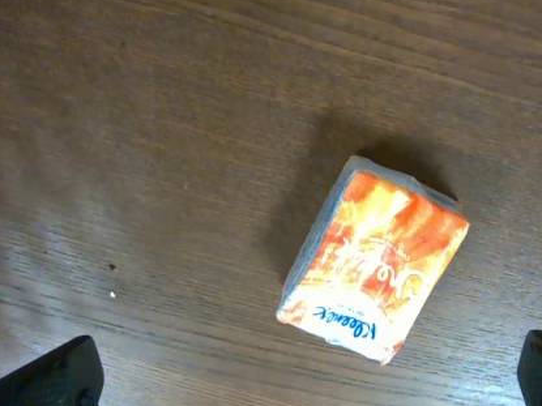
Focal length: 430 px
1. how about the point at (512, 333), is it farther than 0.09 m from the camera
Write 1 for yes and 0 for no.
1
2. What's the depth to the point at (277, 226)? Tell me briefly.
About 0.197 m.
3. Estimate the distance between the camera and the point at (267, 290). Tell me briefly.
About 0.208 m from the camera.
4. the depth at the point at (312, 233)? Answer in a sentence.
That's 0.188 m.
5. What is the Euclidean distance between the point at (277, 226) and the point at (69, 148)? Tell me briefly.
0.104 m or so.
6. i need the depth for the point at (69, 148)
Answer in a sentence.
It's about 0.208 m away.
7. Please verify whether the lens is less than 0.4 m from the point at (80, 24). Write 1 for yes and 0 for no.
1
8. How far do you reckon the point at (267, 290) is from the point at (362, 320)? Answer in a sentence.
I get 0.052 m.
